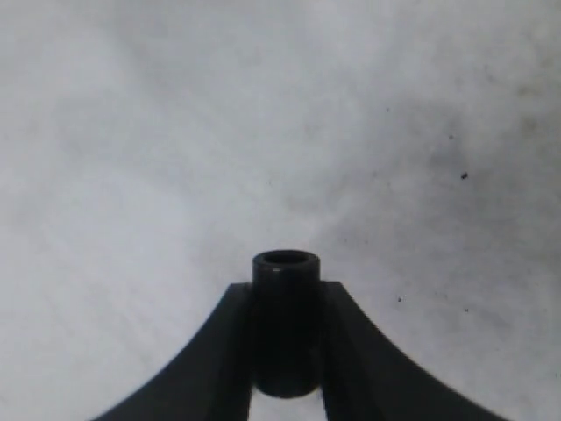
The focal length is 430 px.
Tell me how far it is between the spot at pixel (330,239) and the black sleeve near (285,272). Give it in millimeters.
around 96 millimeters
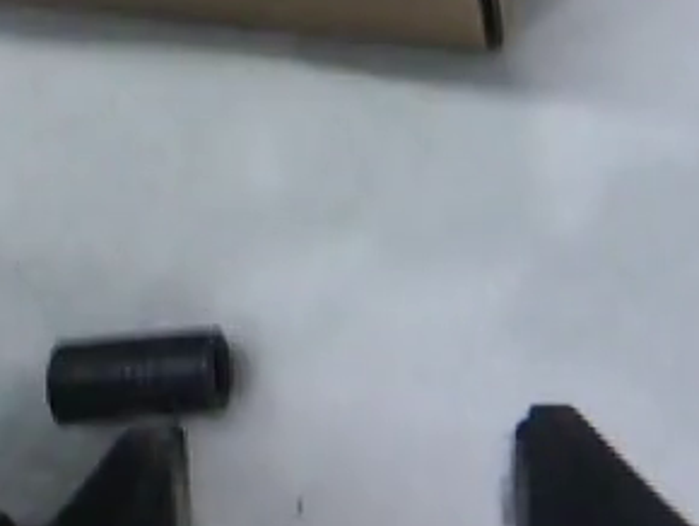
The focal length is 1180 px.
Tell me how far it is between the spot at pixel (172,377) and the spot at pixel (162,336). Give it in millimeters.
around 10 millimeters
